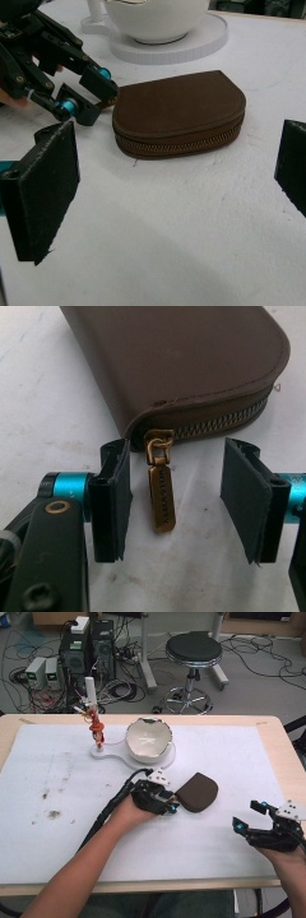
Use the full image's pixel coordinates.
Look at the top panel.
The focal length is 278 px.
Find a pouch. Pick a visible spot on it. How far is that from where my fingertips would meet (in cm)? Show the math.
Where the fingertips would meet: pixel (177, 169), depth ~ 11.2 cm
Pouch: pixel (176, 114), depth ~ 21.1 cm
Ahead = object depth - fingertip depth = 21.1 - 11.2 = 9.9 cm
Right of the fingertips ~ 0.7 cm
Down from the fingertips ~ -3.6 cm
Distance = sqrt(ahead**2 + right**2 + down**2) = sqrt(9.9**2 + 0.7**2 + (-3.6)**2) = 10.6 cm
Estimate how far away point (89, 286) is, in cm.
14.8
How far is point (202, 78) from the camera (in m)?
0.244
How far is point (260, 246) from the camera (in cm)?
15.4
